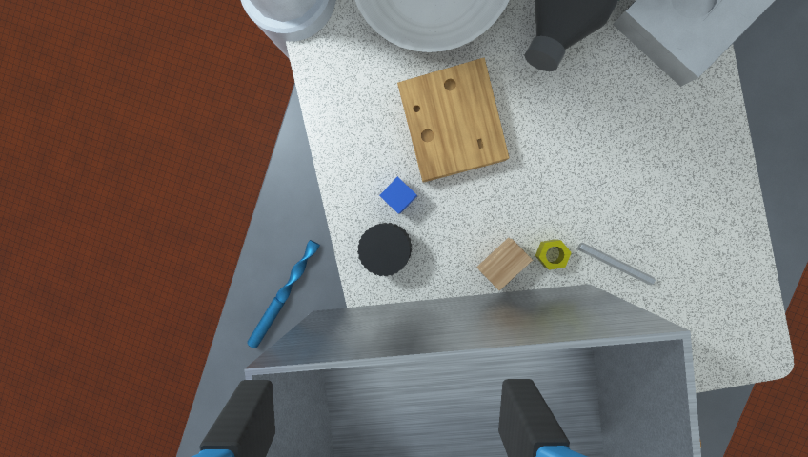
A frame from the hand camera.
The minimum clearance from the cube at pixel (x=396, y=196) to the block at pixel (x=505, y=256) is 9.0cm.
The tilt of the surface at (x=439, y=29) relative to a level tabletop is 28 degrees.
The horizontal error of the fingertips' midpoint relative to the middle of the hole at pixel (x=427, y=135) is 12.6cm.
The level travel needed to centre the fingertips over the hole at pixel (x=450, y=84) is 17.4cm.
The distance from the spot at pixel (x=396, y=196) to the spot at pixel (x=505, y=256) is 11.3cm.
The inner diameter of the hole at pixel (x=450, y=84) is 1.1cm.
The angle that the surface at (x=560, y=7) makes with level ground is 37 degrees.
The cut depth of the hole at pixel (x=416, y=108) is 0.5cm.
